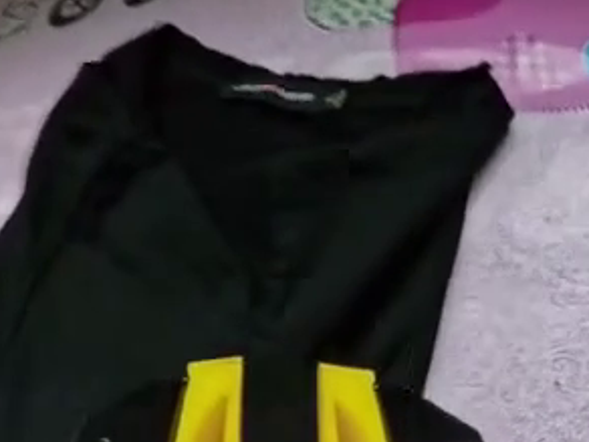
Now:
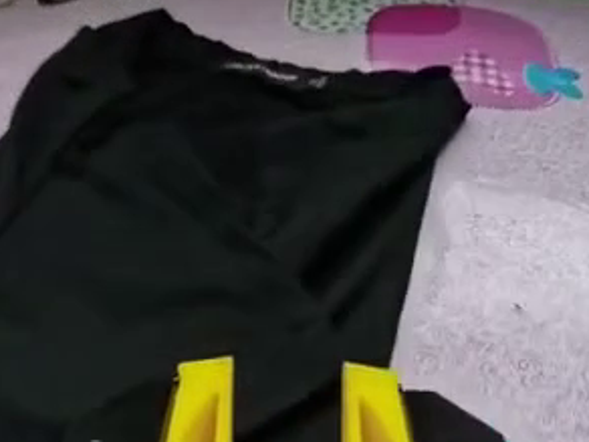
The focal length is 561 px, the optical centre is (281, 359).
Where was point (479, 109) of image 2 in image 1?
[524, 116]
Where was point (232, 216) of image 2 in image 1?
[243, 288]
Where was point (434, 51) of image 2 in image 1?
[474, 38]
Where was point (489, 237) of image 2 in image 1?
[530, 295]
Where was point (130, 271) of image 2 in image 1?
[144, 358]
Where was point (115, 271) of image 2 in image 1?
[130, 358]
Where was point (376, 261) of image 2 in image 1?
[395, 338]
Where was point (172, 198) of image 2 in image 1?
[183, 268]
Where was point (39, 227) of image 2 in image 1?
[57, 309]
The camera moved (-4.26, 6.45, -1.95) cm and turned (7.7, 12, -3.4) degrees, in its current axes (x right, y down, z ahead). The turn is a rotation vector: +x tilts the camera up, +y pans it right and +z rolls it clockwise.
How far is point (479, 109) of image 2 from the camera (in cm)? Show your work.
Same point in image 1: (524, 116)
Lens distortion: too large to triangulate
Depth by eye ≈ 28.6 cm
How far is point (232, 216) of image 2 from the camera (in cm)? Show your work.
Same point in image 1: (243, 288)
Lens distortion: small
With the camera's turn undone = (243, 288) rotated by (-7.7, -12, 3.4) degrees = (124, 357)
Shift in y = 357 - 216 = 141 px
Pixels from centre = 357 - 359 = -2 px
Depth = (focal length * move down - pixels from centre * move ahead) / shift = (561 * 6.45 - (-2) * (-1.95)) / 141 = (3618.45 - 3.9) / 141 = 3614.55 / 141 = 25.6 cm
